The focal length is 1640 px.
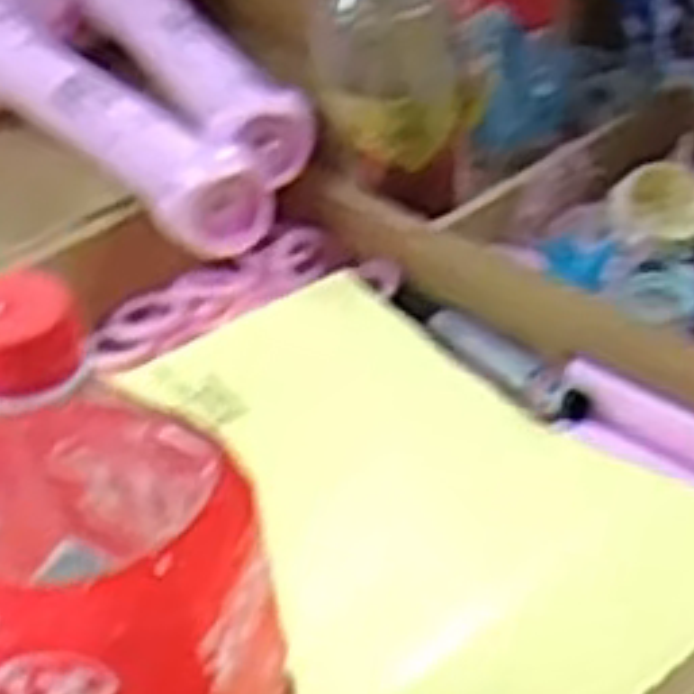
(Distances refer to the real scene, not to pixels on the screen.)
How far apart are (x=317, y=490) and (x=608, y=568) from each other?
0.391 feet

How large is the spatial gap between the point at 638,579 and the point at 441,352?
14.6 centimetres

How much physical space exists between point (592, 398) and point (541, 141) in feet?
0.68

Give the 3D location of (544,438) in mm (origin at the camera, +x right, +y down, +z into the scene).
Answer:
(82, 38, 678)

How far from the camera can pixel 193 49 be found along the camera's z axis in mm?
839

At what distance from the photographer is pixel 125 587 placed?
40.7 cm

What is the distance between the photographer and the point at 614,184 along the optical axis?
809 mm

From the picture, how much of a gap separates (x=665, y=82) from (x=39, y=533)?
0.49 m

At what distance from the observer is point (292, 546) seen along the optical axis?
637mm

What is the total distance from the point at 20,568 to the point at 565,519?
0.24m

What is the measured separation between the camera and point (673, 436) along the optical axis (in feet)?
2.17

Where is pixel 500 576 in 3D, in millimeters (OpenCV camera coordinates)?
(60, 89, 633)

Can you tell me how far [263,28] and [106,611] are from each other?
2.115ft

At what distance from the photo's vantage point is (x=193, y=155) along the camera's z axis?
2.418 ft

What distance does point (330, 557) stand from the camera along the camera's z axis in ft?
2.09

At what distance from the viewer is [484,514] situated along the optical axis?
0.65m

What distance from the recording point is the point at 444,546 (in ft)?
2.10

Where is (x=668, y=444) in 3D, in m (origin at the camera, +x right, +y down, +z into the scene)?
(0.131, 0.040, 0.665)
